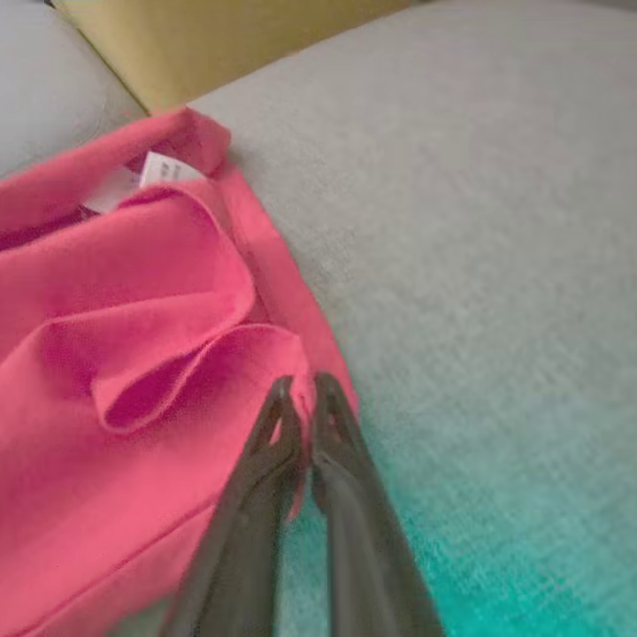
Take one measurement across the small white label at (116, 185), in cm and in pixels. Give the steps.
Physical size ≈ 2.2 cm
Edges: (90, 209), (132, 172)
Size in pixels = √((132 − 90)² + (209 − 172)²) = 56 px
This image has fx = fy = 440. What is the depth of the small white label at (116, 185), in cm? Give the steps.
Depth = focal length × physical size ÷ size in pixels = 440 × 2.2 ÷ 56 = 17.3 cm
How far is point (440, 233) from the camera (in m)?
0.152
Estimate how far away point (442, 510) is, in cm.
10.2
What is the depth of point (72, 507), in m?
0.110
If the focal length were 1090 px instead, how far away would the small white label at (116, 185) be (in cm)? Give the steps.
Depth = focal length × physical size ÷ size in pixels = 1090 × 2.2 ÷ 56 = 42.8 cm
